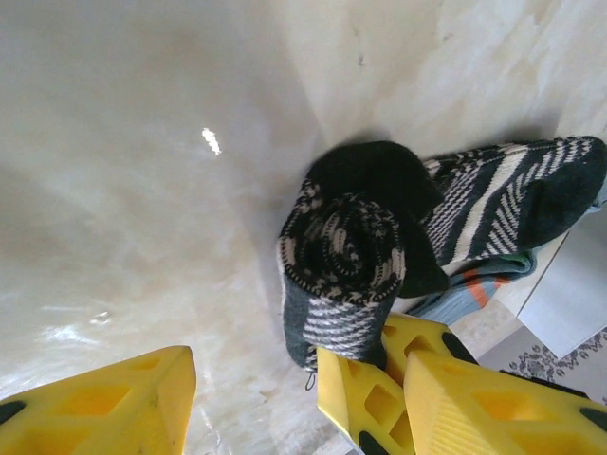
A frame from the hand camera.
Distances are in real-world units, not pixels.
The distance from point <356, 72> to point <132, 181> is 6.4 centimeters.
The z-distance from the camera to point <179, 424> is 8.4 centimeters.
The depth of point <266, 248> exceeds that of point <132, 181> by 4.5 centimeters.
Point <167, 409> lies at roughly 7.6 centimeters from the camera.
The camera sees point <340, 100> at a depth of 10.4 centimeters.
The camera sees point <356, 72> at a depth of 10.0 centimeters.
